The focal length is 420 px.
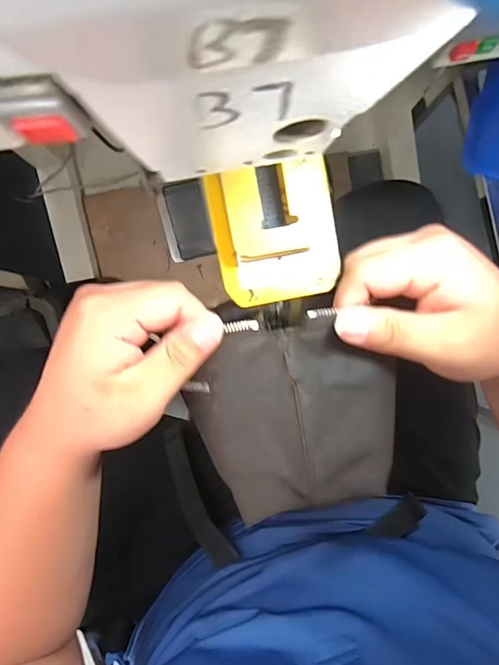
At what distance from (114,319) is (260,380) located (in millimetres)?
85

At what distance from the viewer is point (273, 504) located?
0.23 m

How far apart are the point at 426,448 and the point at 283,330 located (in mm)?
239

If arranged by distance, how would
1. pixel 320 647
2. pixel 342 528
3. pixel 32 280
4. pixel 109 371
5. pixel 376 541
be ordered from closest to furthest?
pixel 109 371 → pixel 320 647 → pixel 376 541 → pixel 342 528 → pixel 32 280

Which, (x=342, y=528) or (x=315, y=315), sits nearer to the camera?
(x=315, y=315)

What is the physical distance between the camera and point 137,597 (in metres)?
0.42

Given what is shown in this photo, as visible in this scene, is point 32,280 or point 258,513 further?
point 32,280

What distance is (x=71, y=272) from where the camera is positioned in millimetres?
954

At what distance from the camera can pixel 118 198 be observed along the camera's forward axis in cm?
97.8

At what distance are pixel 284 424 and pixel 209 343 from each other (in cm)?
6.2

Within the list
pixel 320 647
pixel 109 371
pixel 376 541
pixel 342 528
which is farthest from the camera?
pixel 342 528

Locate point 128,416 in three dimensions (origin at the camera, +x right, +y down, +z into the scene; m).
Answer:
(-0.064, 0.047, 0.228)

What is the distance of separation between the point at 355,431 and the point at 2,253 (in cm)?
118.6

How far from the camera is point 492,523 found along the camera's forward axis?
0.43 metres

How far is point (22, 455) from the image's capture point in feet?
0.82

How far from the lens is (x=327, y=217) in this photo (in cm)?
26.0

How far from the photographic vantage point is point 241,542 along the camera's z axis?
375 millimetres

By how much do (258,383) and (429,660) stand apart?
0.626 feet

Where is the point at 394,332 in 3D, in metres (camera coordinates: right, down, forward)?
(0.081, 0.002, 0.230)

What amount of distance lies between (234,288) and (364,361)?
0.09 metres

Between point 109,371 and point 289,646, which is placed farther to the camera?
point 289,646

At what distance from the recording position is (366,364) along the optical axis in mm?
244

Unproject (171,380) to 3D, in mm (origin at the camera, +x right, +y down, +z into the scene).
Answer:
(-42, 28, 231)
